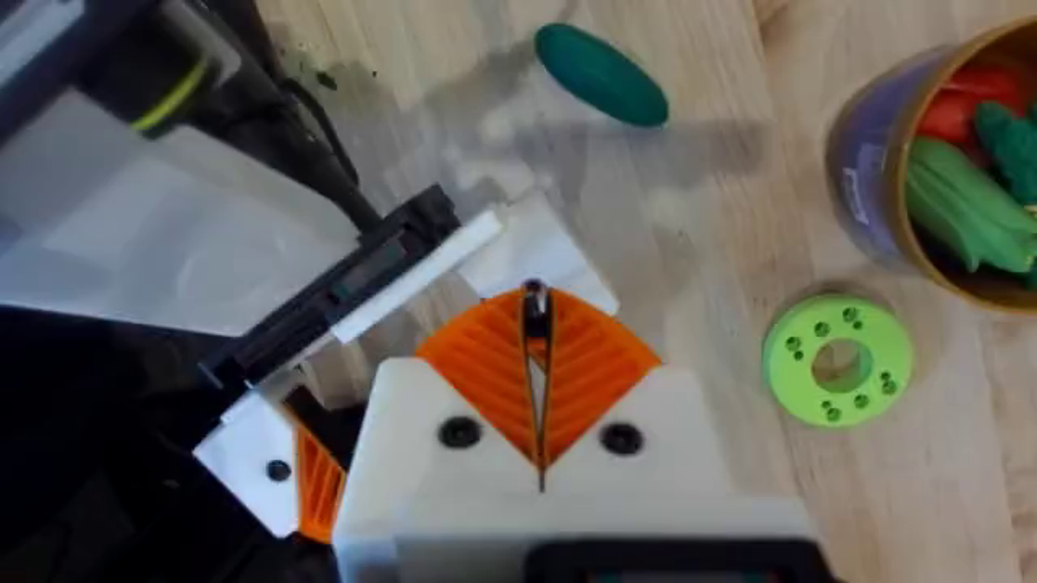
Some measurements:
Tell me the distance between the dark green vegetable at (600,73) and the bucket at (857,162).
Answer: Somewhere around 0.147 m.
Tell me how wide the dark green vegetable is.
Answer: My estimate is 0.034 m.
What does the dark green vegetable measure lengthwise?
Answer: It measures roughly 0.092 m.
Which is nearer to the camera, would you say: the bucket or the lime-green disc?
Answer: The bucket is the nearer one.
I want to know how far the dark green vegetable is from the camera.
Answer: Approximately 0.336 m.
